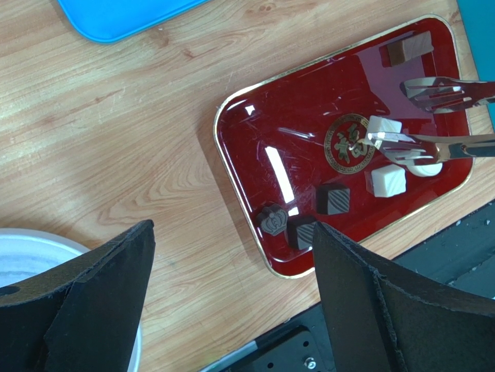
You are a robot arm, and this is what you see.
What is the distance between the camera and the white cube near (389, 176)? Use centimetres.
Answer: 30.8 cm
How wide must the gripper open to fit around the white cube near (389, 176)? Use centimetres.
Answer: 3.1 cm
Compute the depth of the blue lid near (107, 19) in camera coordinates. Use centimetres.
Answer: 23.4 cm
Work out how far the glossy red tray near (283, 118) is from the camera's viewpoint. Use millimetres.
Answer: 285 mm
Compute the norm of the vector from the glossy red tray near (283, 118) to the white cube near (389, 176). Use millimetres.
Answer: 114 mm
